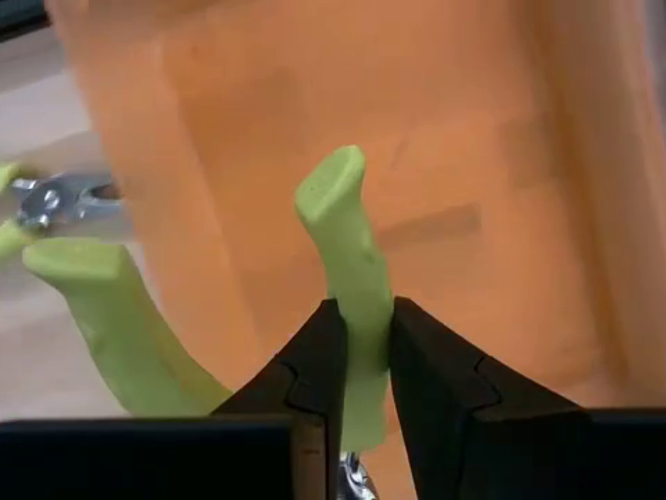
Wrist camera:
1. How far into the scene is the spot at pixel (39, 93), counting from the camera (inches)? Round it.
9
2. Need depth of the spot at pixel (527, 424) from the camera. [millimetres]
45
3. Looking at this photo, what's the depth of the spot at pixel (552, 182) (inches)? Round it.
9
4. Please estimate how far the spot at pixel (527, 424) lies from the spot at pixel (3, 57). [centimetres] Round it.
29
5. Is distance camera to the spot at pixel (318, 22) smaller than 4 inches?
Nope
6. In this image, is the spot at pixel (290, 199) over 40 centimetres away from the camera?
Nope
